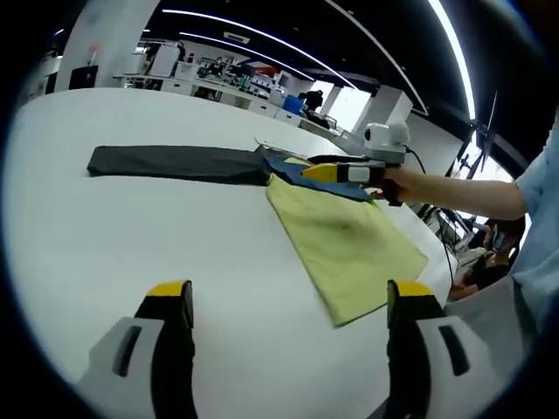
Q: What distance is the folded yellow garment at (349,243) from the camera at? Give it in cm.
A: approximately 26.7 centimetres
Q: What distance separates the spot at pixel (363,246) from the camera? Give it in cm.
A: approximately 27.8 centimetres
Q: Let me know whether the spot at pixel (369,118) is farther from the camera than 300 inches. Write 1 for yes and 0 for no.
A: 0
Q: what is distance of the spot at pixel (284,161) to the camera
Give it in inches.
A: approximately 16.1 inches
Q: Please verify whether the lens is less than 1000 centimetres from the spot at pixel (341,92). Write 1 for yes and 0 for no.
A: 1
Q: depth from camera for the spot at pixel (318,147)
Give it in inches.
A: approximately 32.3 inches
